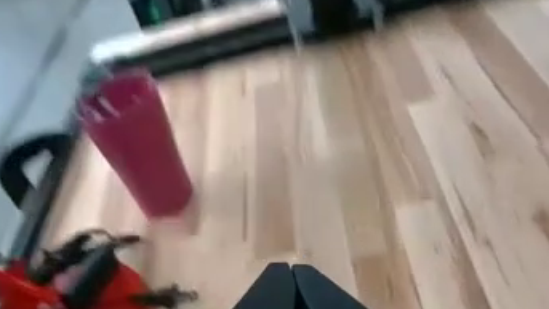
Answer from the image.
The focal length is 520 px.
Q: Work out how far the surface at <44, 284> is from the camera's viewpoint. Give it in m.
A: 0.405
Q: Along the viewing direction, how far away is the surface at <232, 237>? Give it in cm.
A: 47.5
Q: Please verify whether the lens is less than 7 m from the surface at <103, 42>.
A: yes
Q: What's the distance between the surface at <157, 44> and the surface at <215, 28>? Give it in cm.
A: 9.4
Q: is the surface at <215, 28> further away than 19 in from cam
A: yes
